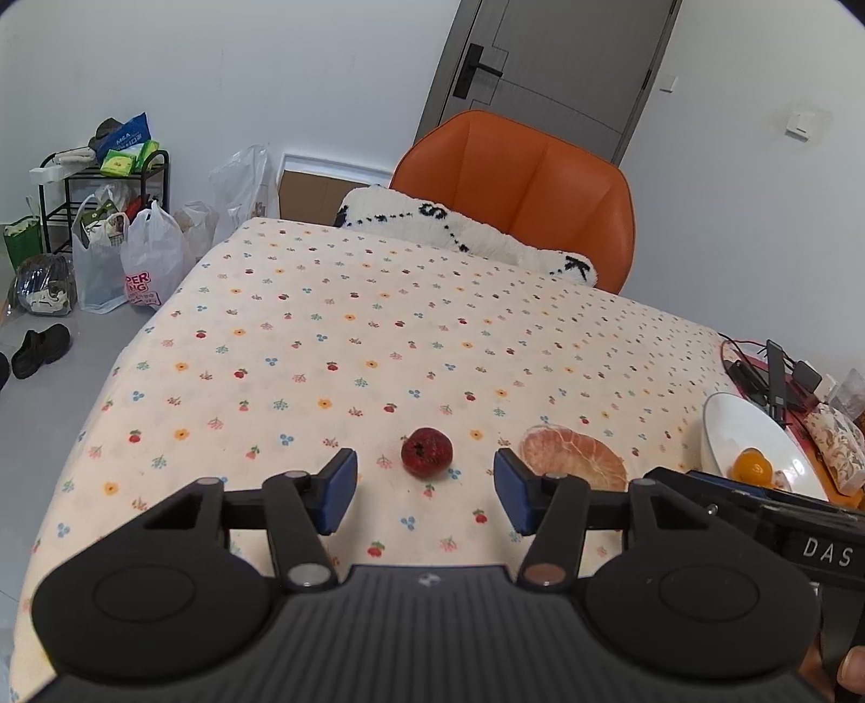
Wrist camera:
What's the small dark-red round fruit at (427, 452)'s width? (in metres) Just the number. 0.026
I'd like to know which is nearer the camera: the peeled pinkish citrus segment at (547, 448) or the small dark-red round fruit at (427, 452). small dark-red round fruit
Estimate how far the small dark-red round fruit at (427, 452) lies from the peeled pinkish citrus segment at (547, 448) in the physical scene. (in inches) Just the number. 2.9
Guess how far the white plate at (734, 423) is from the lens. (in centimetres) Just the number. 29.1
